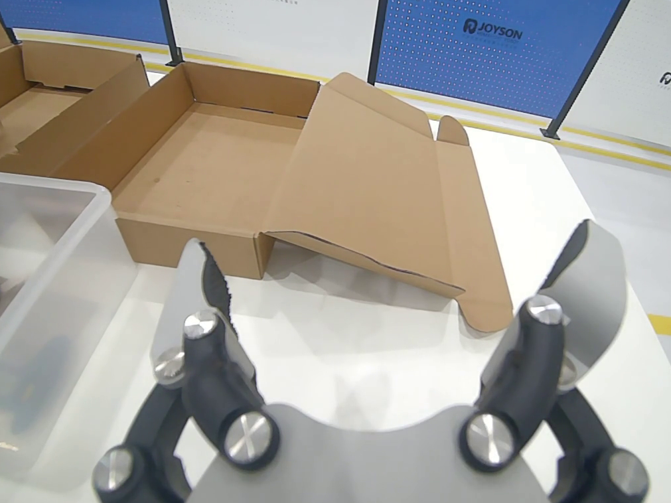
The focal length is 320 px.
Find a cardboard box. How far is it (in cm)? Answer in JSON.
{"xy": [218, 156], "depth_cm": 42.7}
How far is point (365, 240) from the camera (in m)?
0.31
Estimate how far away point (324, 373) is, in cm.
26.6
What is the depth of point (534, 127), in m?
2.47
